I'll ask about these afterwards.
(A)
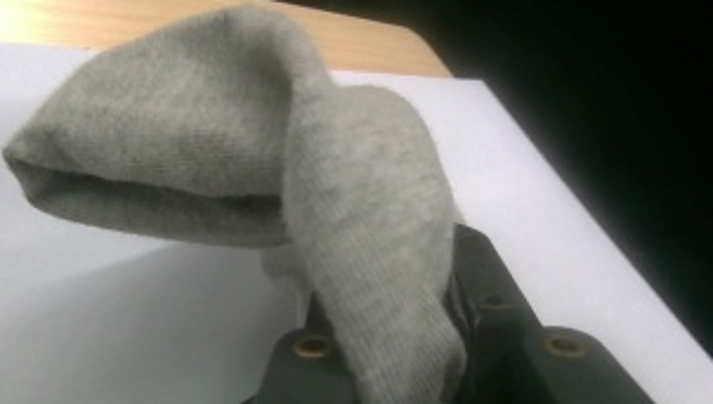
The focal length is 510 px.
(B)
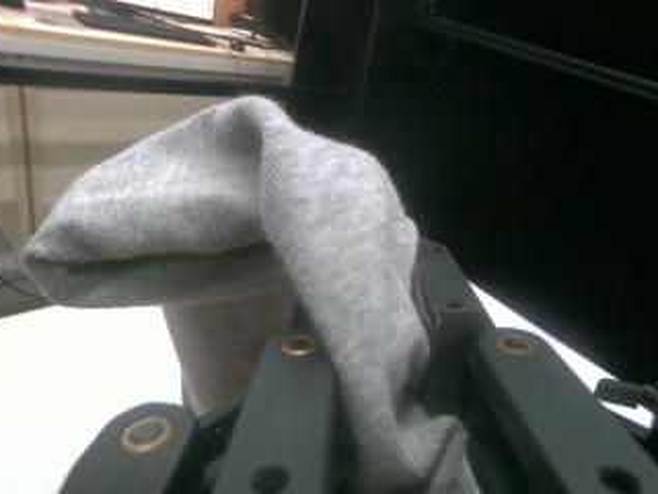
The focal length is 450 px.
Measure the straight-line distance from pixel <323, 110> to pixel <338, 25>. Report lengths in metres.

about 0.276 metres

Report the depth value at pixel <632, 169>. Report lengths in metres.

about 1.081 metres

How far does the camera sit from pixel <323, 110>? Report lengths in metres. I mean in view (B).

about 1.577 metres

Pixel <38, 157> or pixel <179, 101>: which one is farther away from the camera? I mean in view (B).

pixel <179, 101>

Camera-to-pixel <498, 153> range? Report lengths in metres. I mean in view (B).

about 1.327 metres

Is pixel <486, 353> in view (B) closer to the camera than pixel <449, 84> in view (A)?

yes

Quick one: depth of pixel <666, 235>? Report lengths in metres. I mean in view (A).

about 1.014 metres

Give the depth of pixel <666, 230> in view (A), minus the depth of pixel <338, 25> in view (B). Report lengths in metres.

-0.423 metres

